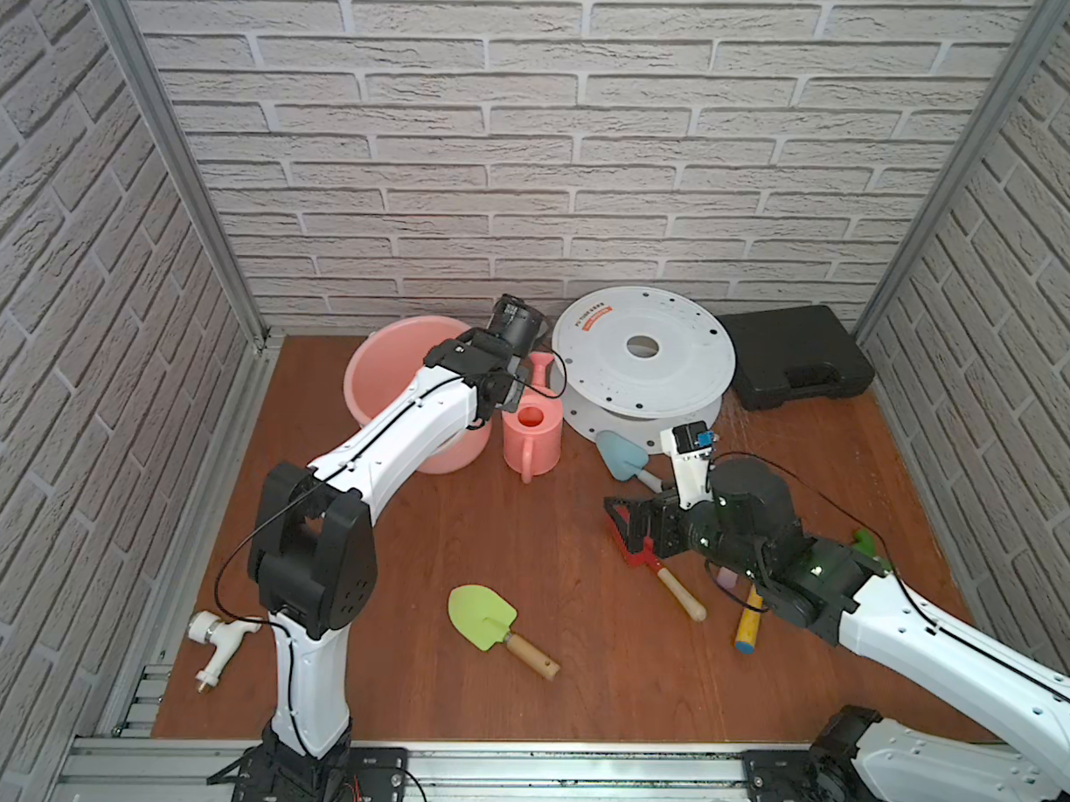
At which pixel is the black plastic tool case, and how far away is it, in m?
(788, 353), 1.110 m
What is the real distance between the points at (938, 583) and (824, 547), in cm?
48.1
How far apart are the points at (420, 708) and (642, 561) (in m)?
0.367
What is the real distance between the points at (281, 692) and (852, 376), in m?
0.994
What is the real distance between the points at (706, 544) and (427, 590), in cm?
43.0
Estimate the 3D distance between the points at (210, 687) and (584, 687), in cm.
48.2
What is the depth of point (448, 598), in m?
0.897
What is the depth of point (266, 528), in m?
0.519
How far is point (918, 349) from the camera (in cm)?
109.4
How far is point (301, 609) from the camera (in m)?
0.521
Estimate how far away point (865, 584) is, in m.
0.549
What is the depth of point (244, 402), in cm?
116.5
